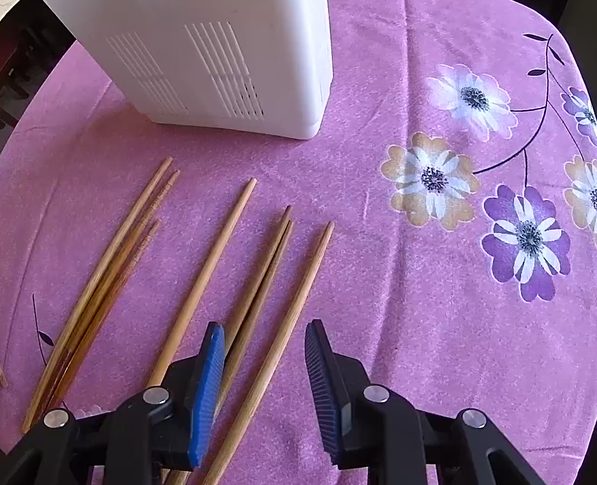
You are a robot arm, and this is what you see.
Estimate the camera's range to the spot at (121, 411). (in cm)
about 6.3 centimetres

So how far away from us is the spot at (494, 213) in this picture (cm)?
about 17.7 centimetres

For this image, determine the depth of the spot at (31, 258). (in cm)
about 20.6 centimetres

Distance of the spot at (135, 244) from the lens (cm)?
about 19.7 centimetres

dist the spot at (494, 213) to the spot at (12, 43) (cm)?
about 197.6 centimetres

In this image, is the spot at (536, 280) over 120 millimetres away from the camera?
yes

